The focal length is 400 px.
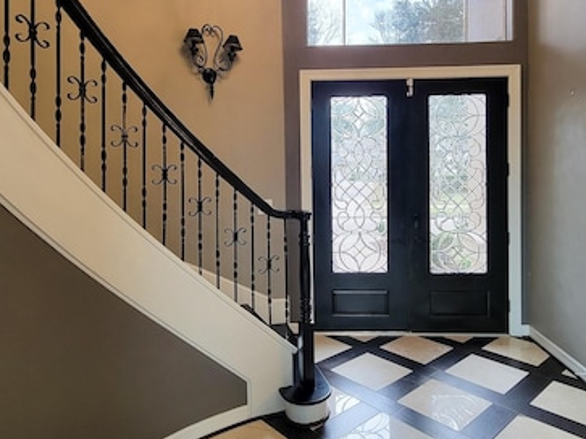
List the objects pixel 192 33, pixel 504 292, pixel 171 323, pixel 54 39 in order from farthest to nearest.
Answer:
pixel 504 292, pixel 192 33, pixel 54 39, pixel 171 323

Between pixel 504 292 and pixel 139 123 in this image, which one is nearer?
pixel 139 123

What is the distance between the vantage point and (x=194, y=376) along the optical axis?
2208mm

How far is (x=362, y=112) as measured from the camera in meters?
3.63

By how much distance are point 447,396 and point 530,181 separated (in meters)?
1.98

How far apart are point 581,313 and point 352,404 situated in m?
1.73

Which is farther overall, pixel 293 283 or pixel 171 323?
pixel 293 283

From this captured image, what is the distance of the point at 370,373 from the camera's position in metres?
3.06

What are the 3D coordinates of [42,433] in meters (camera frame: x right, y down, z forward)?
(-0.96, 0.81, 1.67)

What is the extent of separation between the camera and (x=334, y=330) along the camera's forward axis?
3844mm

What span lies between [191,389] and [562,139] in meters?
3.07

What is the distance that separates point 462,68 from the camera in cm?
345

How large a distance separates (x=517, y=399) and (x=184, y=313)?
7.13 feet

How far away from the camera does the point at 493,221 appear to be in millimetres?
3616

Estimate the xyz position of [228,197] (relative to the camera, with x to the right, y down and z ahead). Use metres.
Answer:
(-0.54, -0.21, 3.42)

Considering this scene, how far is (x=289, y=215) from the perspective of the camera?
2.49 m

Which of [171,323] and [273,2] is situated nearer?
[171,323]

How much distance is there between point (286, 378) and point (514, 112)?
2.90m

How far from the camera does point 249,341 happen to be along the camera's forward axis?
7.75 feet

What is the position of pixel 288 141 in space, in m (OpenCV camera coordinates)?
(-0.04, -0.75, 3.69)

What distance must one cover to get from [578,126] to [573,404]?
1.83 meters

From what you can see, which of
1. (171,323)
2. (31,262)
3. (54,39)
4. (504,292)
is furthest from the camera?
(504,292)

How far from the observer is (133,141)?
9.79 feet
